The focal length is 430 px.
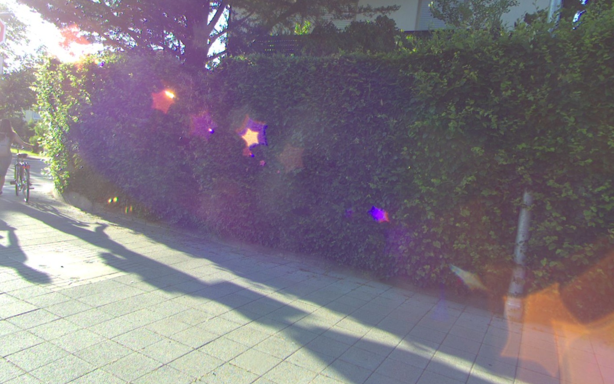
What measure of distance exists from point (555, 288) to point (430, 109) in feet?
7.46

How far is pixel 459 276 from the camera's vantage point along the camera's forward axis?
17.0ft

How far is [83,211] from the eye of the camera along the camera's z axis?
27.8 feet

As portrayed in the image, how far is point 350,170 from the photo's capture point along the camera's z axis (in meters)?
5.77

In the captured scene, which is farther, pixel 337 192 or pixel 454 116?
pixel 337 192

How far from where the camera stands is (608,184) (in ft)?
14.4

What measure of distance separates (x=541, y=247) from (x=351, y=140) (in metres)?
2.45

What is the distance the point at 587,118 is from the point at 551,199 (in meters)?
0.87

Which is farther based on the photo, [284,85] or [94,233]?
[94,233]

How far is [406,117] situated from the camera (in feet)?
17.4

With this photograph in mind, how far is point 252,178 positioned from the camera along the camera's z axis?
20.9 feet

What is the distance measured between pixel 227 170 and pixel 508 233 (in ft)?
12.9

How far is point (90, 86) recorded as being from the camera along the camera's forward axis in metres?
7.90

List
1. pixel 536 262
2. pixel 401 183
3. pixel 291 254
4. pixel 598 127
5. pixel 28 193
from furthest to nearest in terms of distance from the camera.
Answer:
1. pixel 28 193
2. pixel 291 254
3. pixel 401 183
4. pixel 536 262
5. pixel 598 127

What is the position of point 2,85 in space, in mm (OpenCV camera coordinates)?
(-23144, -7756, 32280)

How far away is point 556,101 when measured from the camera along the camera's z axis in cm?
465

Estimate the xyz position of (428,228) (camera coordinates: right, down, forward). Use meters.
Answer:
(1.48, 0.43, 5.33)

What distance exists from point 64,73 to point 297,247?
245 inches

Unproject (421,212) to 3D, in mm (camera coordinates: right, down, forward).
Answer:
(1394, 242, 5354)

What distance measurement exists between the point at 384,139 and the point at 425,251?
1.41 m

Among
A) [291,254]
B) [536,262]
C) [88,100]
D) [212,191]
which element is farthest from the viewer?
[88,100]

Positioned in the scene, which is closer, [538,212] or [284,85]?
[538,212]

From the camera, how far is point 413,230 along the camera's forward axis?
5.44 meters
